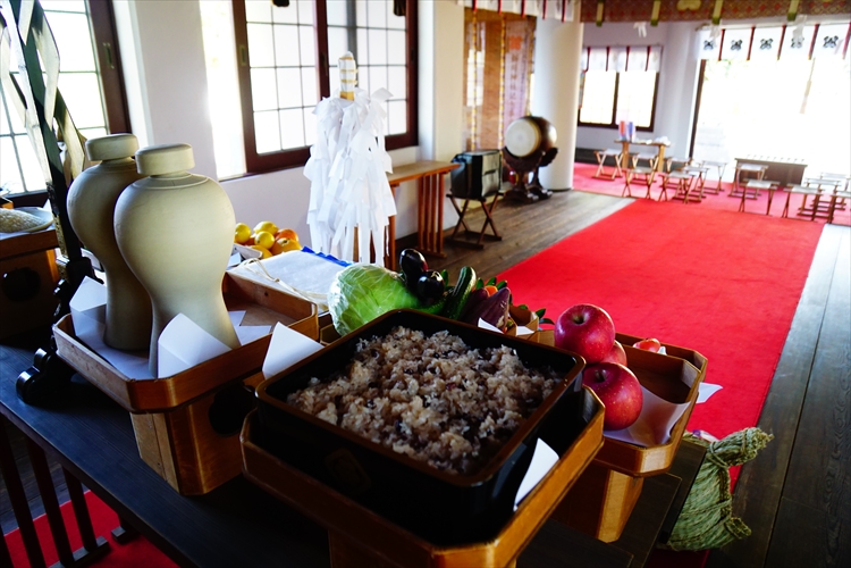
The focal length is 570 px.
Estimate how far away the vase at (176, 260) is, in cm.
77.6
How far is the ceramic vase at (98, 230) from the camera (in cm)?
84.8
